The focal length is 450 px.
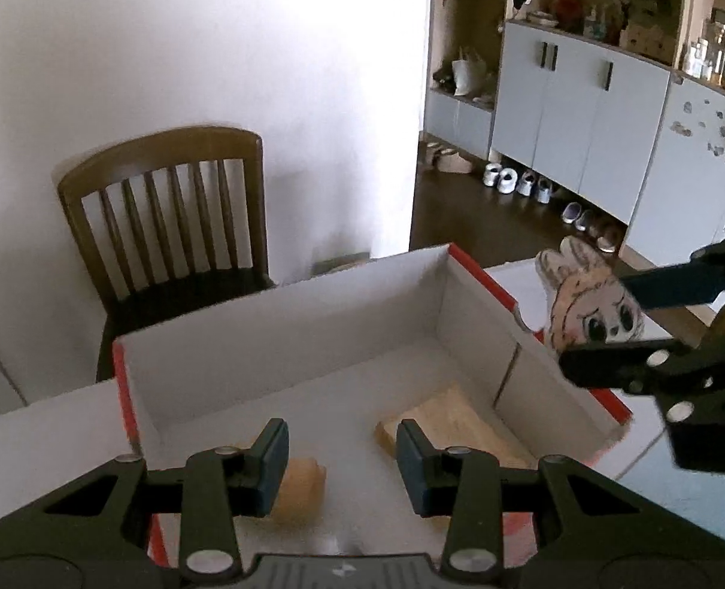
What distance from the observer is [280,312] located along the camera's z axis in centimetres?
32.8

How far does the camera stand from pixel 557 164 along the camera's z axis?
2133 millimetres

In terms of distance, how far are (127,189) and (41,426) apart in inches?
27.15

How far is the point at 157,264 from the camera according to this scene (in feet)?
3.298

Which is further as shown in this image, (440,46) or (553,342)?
(440,46)

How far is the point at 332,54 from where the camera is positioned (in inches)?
37.70

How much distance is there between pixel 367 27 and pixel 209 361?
3.135ft

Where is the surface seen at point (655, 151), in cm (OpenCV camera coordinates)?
(130.9, -65.3, 161.0)

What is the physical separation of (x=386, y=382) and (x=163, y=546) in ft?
0.823

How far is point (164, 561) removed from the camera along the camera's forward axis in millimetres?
166

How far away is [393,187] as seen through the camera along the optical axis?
130.2 centimetres

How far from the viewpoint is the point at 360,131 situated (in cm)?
113.0

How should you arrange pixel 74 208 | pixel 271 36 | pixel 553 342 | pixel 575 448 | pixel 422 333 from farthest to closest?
pixel 271 36 → pixel 74 208 → pixel 422 333 → pixel 575 448 → pixel 553 342

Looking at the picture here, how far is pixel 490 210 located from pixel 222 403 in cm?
218.2

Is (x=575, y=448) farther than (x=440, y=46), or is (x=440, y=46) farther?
(x=440, y=46)

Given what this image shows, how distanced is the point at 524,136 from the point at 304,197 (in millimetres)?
1642

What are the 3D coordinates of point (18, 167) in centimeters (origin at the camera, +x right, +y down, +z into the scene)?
(-71.2, -28.0, 70.8)

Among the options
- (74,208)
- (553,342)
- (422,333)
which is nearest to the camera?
(553,342)

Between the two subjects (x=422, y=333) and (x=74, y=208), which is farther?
(x=74, y=208)

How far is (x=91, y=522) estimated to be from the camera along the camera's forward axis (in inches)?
2.35

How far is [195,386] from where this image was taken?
327 mm

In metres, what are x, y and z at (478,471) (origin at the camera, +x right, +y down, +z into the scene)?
(0.026, 0.038, 0.089)

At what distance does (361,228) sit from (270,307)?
1.037m
